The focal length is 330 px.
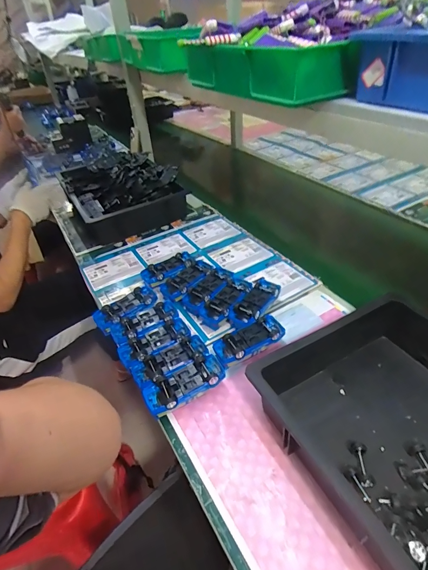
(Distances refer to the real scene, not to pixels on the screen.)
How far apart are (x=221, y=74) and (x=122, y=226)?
54.6cm

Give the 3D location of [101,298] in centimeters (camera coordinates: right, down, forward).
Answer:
(-26.2, 3.1, 77.0)

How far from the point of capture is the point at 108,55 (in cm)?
148.8

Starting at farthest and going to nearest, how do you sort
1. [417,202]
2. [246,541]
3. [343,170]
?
[343,170] > [417,202] > [246,541]

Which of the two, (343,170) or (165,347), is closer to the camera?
(165,347)

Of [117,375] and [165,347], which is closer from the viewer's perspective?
[165,347]

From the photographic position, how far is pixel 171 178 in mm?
1015

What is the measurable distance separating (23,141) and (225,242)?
1679 mm

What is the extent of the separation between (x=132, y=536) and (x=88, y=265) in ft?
2.051

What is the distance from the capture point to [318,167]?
1293 mm

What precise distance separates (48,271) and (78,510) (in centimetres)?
125.9

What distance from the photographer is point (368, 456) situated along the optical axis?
444mm

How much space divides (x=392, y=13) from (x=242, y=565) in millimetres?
843

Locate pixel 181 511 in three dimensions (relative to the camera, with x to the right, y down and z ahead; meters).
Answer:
(-0.051, 0.357, 0.520)

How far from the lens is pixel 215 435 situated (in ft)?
1.615

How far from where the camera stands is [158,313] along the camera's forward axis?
0.655 m

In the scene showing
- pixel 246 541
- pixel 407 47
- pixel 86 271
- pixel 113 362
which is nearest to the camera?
pixel 246 541

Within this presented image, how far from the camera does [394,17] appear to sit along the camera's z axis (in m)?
0.570

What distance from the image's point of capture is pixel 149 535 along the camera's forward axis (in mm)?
505

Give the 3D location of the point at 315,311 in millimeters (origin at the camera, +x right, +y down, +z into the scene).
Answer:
(207, 53, 671)

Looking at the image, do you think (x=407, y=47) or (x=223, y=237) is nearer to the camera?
(x=407, y=47)

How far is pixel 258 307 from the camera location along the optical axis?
64.4 centimetres

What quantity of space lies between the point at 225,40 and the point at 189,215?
19.08 inches
